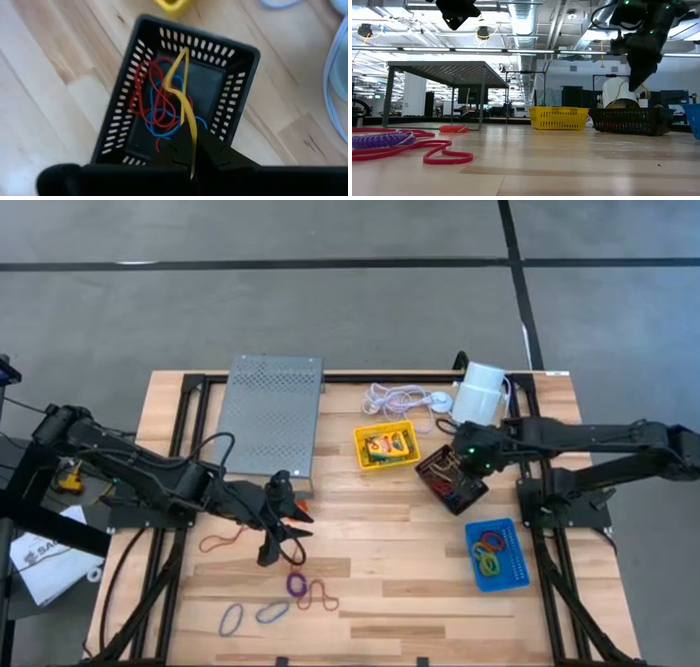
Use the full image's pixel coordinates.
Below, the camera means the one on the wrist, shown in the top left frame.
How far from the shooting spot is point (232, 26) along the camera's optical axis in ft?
0.672

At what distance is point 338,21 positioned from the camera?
197 mm

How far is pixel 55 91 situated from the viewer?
8.49 inches

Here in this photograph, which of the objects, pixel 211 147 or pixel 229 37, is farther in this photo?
pixel 229 37

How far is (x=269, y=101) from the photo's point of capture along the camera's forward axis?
7.97 inches

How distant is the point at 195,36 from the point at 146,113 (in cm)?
9.9

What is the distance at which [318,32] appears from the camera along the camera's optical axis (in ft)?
0.653

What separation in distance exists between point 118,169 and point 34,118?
0.803 feet

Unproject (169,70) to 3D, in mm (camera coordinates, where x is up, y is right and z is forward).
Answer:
(33, -6, 204)

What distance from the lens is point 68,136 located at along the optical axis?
8.44 inches

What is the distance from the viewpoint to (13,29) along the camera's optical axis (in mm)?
219

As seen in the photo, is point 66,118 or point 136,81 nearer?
point 136,81

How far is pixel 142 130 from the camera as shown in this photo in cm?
20.7

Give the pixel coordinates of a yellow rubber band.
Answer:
[182, 92]

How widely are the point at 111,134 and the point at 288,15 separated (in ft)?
0.766

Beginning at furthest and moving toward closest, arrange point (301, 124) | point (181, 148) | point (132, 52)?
point (301, 124) > point (132, 52) > point (181, 148)

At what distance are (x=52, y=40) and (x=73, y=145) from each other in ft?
0.433

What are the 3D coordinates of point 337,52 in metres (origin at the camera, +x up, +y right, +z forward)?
(0.050, 0.178, 0.190)
